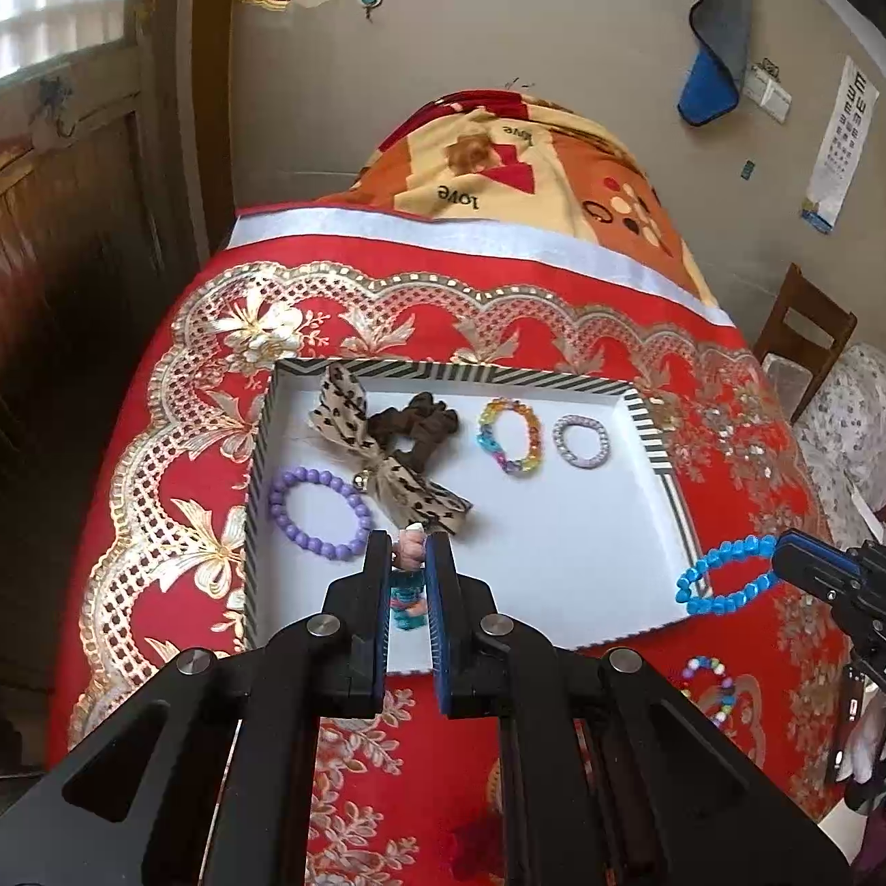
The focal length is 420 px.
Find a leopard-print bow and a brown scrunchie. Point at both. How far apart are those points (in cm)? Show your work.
Leopard-print bow: at (404, 493), depth ≈ 28.3 cm
Brown scrunchie: at (427, 422), depth ≈ 30.8 cm
Gap across the image ≈ 5.2 cm
Depth gap = 30.8 − 28.3 = 2.5 cm
Straight-line distance = √(gap across the image² + depth gap²) = √(5.2² + 2.5²) = 5.8 cm
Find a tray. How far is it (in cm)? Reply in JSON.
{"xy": [582, 555], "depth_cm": 29.4}
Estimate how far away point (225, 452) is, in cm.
30.2
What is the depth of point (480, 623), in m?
0.08
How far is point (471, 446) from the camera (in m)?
0.33
